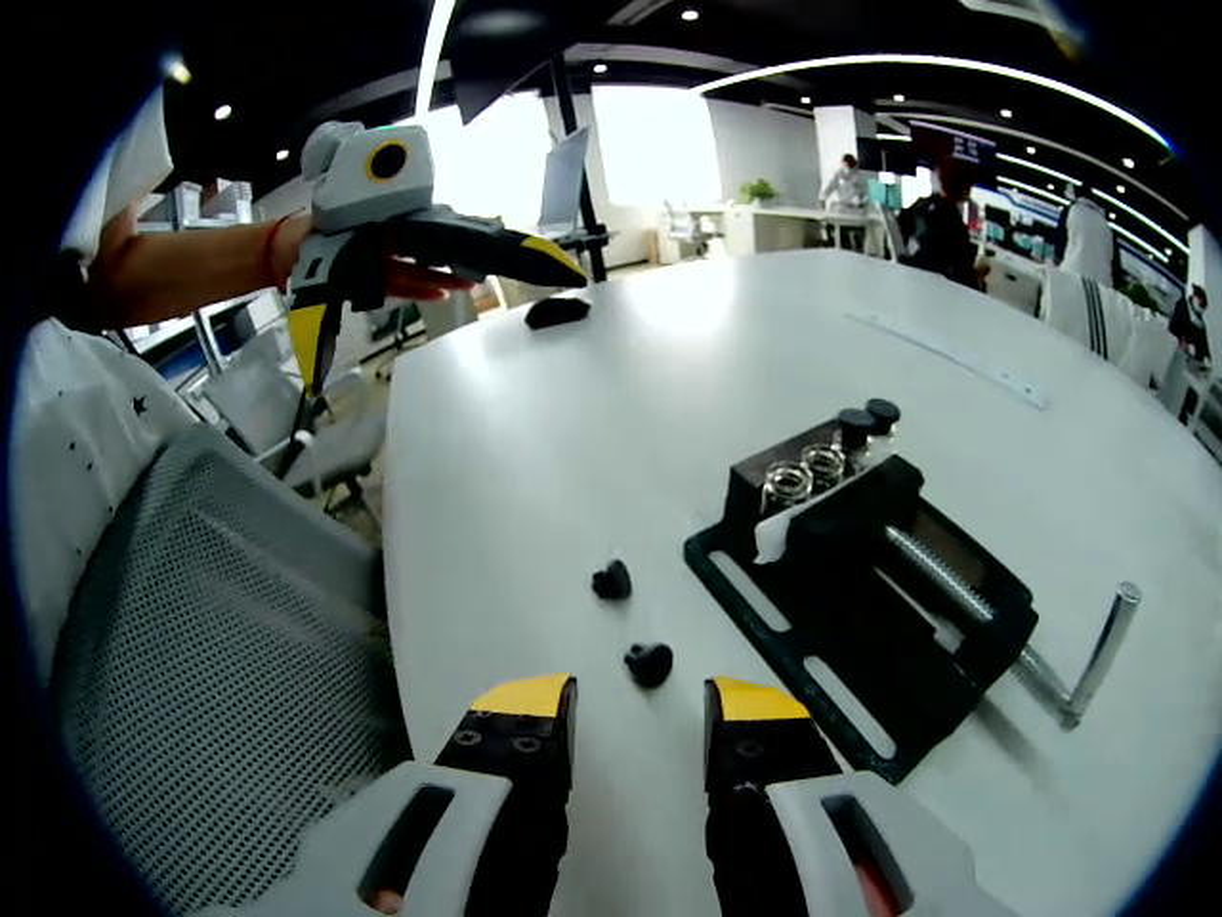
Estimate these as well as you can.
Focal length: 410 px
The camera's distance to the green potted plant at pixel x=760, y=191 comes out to 335.7cm.
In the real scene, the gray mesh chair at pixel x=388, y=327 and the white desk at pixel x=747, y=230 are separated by 334.7cm, point to point.
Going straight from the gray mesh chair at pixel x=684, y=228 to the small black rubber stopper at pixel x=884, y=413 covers 470.7cm.
